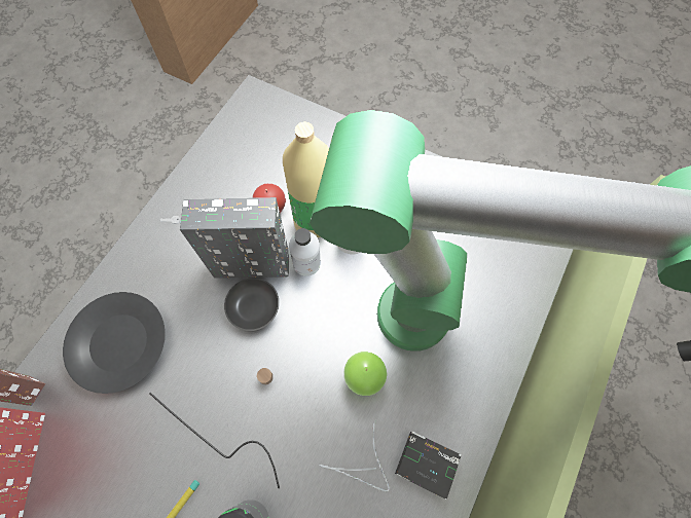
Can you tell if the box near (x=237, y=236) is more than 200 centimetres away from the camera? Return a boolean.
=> False
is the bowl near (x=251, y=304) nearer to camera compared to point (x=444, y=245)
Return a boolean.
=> False
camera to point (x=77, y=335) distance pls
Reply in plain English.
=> Point (x=77, y=335) is at a depth of 88.6 centimetres.
